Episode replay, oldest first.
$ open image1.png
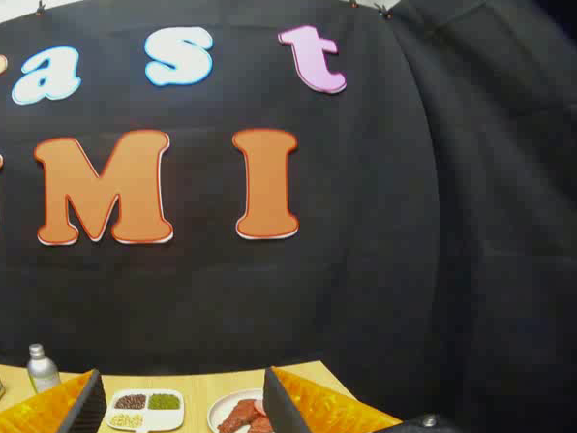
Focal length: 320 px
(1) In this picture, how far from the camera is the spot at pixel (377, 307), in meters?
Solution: 0.788
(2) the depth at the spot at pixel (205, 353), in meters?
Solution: 0.717
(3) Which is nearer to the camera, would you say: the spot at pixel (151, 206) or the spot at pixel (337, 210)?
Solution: spot at pixel (151, 206)
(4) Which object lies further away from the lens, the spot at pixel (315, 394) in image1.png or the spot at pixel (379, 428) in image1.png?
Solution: spot at pixel (315, 394) in image1.png
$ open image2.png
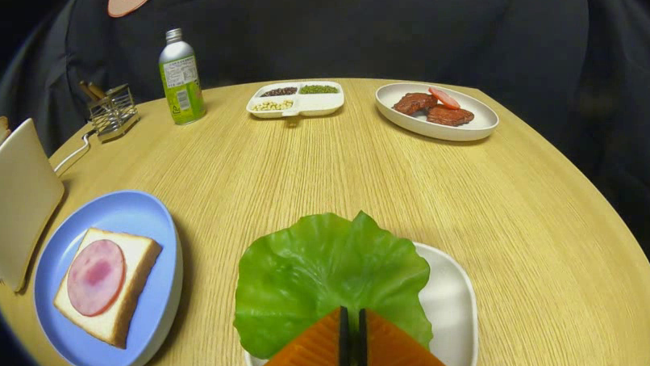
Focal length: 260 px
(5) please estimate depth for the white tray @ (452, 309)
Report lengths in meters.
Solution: 0.132
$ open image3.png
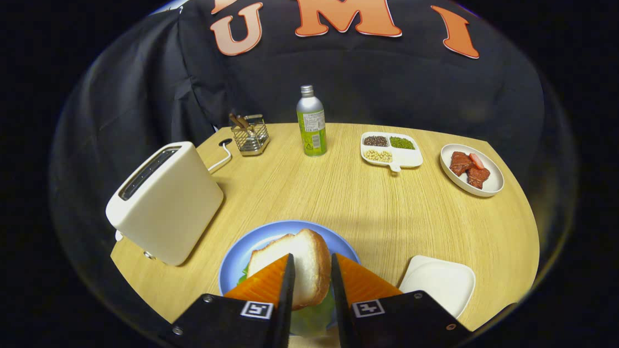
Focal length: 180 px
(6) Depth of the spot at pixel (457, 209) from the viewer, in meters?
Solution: 0.260
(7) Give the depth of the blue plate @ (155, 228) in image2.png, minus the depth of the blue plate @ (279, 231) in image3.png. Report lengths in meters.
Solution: -0.065
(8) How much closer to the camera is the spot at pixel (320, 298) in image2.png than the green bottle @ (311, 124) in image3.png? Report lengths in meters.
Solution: 0.261
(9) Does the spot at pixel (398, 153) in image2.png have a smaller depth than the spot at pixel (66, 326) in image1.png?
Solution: yes
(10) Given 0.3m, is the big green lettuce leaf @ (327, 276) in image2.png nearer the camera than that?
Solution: yes
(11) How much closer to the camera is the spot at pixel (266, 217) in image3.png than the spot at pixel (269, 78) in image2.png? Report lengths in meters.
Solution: 0.326
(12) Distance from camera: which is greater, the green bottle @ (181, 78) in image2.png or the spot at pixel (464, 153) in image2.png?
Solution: green bottle @ (181, 78) in image2.png
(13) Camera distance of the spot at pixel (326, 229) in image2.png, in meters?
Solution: 0.163
